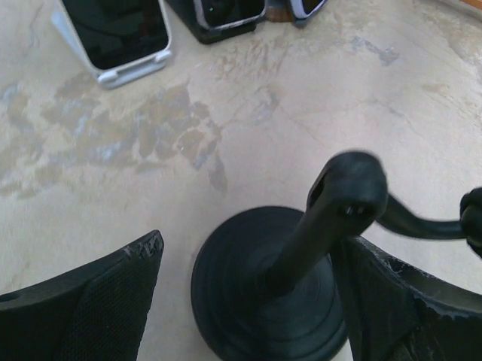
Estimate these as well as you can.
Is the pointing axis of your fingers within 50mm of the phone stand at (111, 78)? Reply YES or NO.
NO
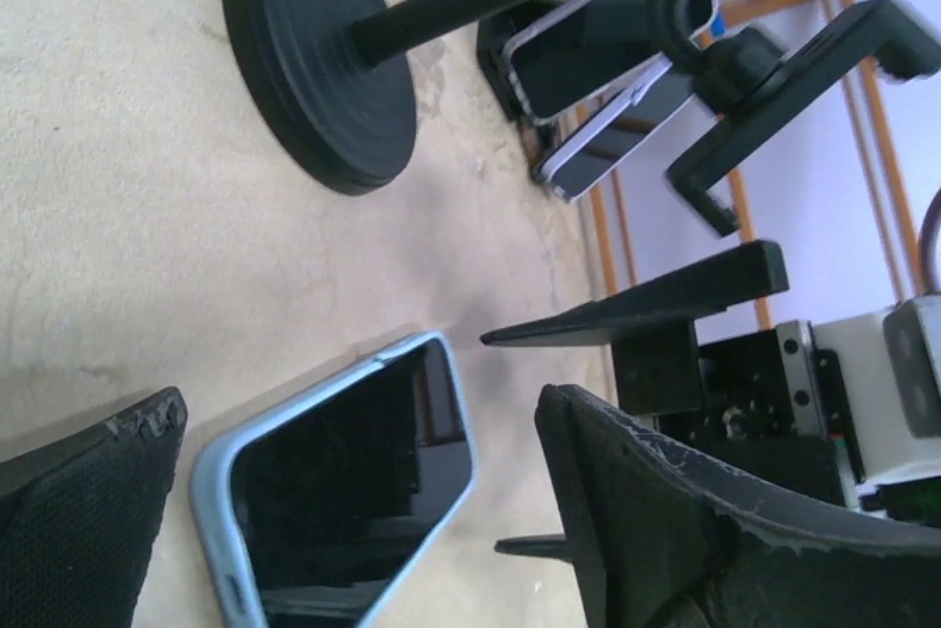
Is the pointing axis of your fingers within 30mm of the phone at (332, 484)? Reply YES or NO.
NO
